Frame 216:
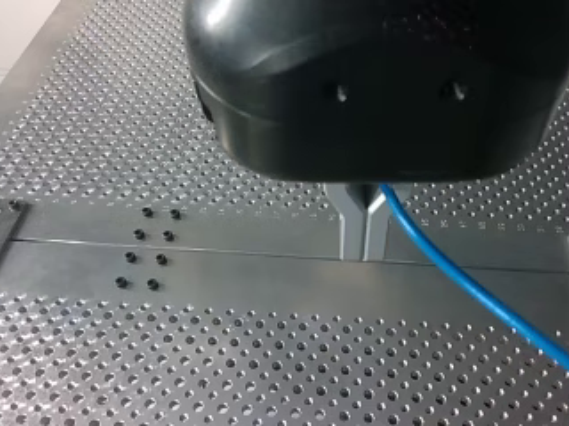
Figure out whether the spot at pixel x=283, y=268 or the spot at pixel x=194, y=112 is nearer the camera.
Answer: The spot at pixel x=283, y=268.
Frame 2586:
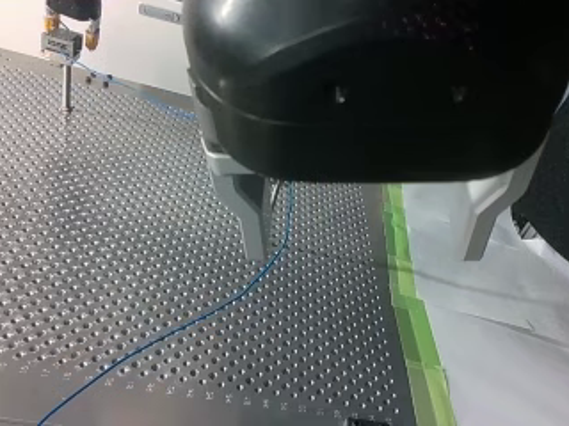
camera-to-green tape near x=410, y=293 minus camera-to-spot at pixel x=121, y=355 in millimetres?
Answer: 197mm.
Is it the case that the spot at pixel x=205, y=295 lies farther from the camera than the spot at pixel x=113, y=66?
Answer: No.
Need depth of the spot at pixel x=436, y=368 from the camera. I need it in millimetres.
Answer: 670mm.
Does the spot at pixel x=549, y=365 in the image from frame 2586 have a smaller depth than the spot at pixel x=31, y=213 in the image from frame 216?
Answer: No.
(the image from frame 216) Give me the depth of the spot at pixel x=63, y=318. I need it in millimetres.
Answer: 509mm.
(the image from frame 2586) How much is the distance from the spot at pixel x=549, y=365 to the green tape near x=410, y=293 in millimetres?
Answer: 219mm.
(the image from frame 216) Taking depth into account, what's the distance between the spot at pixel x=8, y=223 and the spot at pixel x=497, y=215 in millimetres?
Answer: 514mm.
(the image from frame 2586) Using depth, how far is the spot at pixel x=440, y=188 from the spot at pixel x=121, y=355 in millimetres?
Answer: 708mm.
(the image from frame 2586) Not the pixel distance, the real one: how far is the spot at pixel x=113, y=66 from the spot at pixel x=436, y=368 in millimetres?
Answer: 1211mm.
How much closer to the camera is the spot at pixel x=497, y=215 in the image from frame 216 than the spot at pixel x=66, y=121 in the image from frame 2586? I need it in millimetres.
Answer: 331mm.
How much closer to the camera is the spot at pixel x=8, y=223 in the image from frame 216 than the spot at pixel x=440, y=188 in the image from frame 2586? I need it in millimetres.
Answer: 476mm.
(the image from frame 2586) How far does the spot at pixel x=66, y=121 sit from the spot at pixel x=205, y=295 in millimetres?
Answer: 419mm.
